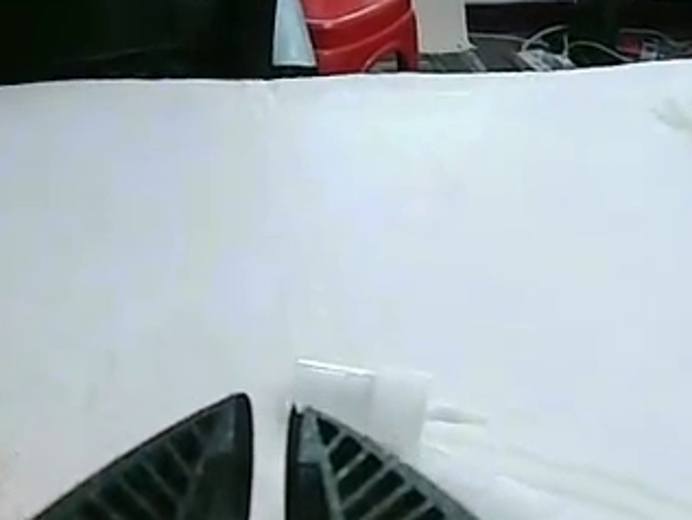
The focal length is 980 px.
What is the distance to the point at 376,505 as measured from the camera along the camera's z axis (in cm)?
11.5

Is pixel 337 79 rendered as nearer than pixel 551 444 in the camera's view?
No

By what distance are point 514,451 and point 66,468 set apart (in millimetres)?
136

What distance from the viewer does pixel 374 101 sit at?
0.490 metres

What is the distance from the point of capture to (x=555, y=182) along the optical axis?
0.439 metres

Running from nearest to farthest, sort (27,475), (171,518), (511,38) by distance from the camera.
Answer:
(171,518) → (27,475) → (511,38)

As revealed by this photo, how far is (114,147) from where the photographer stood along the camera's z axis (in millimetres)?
440

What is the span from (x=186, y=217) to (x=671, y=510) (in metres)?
0.214

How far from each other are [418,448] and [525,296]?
0.336ft

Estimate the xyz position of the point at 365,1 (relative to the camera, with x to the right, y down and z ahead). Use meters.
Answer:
(0.029, -0.383, 1.474)

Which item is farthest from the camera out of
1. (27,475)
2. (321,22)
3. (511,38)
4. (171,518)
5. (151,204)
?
(511,38)

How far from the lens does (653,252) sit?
1.312 ft

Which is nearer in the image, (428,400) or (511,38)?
(428,400)

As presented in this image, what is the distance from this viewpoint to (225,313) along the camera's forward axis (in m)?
0.351

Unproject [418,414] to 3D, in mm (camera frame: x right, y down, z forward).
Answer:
(21, 45, 290)

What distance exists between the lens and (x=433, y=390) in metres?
0.325

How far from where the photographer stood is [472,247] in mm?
394

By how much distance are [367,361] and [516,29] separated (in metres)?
2.051

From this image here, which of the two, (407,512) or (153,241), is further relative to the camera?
(153,241)

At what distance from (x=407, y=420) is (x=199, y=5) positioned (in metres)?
0.442

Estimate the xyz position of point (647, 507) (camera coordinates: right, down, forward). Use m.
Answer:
(0.088, 0.073, 0.291)

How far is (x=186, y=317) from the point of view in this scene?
34.7 cm

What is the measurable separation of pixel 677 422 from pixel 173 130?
0.255 meters
